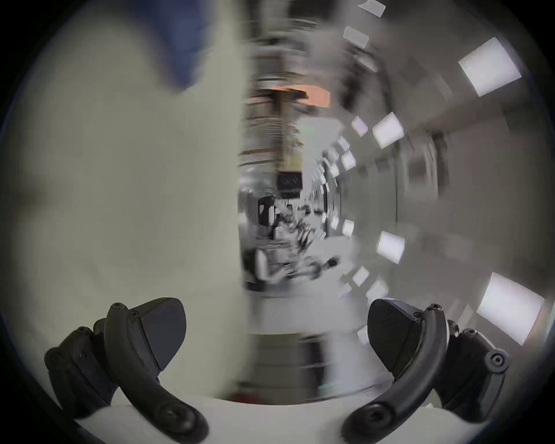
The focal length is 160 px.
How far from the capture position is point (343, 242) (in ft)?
18.879

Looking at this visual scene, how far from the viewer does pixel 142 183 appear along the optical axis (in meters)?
0.279

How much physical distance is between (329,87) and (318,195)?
215.06 inches

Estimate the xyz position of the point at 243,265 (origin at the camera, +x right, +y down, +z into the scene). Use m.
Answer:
(-0.522, 0.661, 2.411)

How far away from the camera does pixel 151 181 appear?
30.8 cm

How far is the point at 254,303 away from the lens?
2.855 m

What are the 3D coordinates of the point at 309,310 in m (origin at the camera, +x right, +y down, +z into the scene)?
(0.586, 1.610, 2.709)

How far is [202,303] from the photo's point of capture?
506 mm

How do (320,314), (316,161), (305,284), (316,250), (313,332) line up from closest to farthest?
(313,332) → (320,314) → (305,284) → (316,250) → (316,161)

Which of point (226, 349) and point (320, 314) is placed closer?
point (226, 349)

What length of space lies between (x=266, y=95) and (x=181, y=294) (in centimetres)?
309.3

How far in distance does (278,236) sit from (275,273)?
2.555m

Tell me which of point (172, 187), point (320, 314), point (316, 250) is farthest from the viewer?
point (316, 250)

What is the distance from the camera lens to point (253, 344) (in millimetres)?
895

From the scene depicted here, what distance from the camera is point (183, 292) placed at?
417 mm

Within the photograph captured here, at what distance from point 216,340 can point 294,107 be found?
350.9cm

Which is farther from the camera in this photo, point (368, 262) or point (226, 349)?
point (368, 262)

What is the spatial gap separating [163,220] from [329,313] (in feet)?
9.815

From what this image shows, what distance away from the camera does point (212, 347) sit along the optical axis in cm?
47.6

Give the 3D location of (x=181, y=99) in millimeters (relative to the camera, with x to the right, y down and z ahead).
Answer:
(-282, -359, 335)

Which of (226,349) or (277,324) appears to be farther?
(277,324)

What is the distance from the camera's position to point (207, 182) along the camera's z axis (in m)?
0.605

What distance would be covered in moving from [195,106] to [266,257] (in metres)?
2.425
